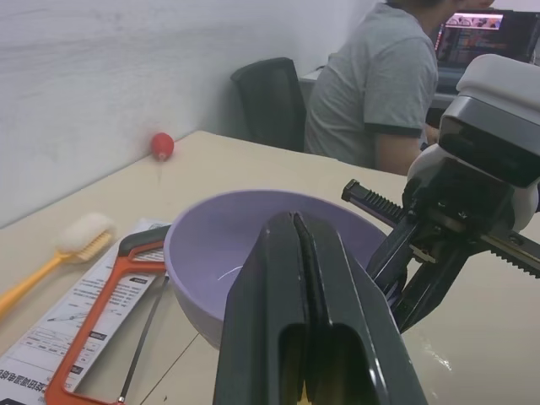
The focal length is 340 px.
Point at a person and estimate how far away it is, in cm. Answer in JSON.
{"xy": [380, 76], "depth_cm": 79.1}
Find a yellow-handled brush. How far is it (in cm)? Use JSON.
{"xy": [76, 240], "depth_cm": 44.2}
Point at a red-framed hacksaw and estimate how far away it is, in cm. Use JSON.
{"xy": [126, 271], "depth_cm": 40.5}
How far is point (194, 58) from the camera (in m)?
0.816
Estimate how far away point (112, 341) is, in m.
0.338
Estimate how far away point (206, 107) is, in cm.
88.8
